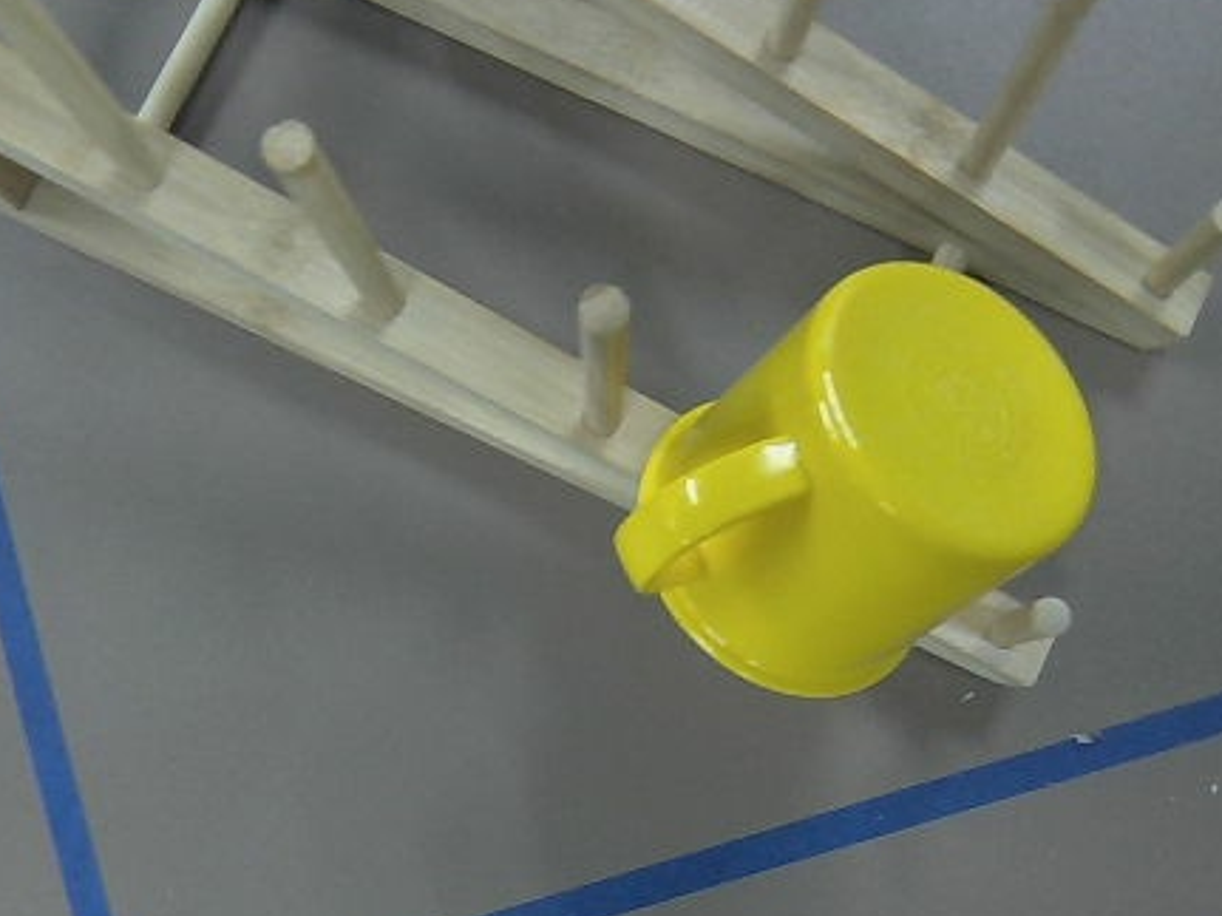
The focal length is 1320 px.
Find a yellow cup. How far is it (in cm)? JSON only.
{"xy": [897, 458], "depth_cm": 24.2}
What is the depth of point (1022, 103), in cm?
29.6
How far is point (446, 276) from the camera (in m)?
0.366
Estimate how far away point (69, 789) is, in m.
0.354
